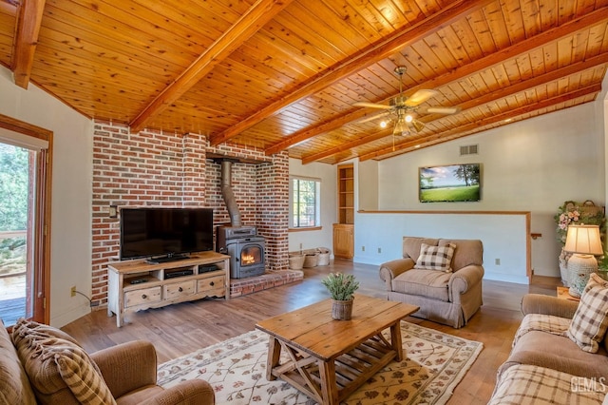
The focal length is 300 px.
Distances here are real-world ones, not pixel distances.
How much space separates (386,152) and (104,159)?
5.75 meters

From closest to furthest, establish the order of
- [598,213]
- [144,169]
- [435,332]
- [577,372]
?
[577,372], [435,332], [144,169], [598,213]

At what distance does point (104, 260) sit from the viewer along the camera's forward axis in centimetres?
386

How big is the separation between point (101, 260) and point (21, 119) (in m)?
1.84

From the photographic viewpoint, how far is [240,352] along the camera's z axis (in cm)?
276

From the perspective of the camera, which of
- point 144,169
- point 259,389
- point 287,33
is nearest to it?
point 259,389

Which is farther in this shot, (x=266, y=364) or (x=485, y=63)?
(x=485, y=63)

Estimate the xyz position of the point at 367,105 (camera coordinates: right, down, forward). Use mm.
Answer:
(670, -1032, 3209)

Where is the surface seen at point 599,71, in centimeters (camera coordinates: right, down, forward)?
(431, -190, 441)

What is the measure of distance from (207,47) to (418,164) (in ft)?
20.1

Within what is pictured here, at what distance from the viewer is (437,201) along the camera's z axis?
7180 mm

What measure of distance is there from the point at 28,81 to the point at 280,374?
11.2ft

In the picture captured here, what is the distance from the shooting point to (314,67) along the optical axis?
327 centimetres

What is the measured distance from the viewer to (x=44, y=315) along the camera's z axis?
10.1 feet

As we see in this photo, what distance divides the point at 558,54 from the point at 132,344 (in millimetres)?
5275

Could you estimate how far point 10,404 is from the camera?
2.46 feet

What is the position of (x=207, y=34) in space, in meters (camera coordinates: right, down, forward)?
(-0.81, -1.40, 2.54)

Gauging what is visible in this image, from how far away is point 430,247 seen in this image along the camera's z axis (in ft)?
13.0

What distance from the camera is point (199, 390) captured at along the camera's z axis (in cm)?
128

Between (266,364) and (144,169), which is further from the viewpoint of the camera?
(144,169)

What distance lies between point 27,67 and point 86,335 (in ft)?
8.36

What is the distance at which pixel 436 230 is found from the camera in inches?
245

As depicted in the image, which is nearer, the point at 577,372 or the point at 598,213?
the point at 577,372
